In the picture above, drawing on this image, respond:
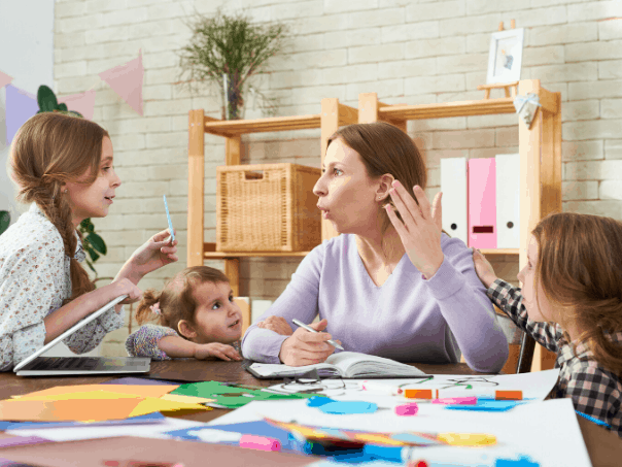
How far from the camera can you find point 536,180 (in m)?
2.38

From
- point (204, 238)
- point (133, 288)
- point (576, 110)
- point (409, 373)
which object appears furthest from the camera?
point (204, 238)

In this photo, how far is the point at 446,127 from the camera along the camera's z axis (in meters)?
2.85

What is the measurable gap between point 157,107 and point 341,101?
103 centimetres

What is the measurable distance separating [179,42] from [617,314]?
9.49 ft

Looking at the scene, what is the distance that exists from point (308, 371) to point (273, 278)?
2.10 meters

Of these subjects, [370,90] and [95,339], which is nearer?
[95,339]

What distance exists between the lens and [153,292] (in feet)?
5.89

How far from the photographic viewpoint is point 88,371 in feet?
3.62

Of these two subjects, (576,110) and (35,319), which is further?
(576,110)

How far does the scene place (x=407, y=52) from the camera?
2.93 m

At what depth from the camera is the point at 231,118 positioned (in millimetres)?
2976

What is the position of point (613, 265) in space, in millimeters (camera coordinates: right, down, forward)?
(456, 48, 977)

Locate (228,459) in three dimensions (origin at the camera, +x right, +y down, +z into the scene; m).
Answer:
(-0.07, 0.20, 0.57)

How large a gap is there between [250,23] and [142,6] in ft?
2.22

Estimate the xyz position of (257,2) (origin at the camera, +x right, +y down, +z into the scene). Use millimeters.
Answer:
(-264, -1148, 3206)

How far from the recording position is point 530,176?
239 centimetres

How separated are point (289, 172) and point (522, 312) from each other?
1619mm

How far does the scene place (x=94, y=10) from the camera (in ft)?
11.7

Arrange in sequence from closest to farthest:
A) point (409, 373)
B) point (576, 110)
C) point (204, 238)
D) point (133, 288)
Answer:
point (409, 373) < point (133, 288) < point (576, 110) < point (204, 238)

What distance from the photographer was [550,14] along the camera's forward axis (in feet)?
8.84

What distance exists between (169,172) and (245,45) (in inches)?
31.4

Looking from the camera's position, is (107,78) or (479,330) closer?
(479,330)
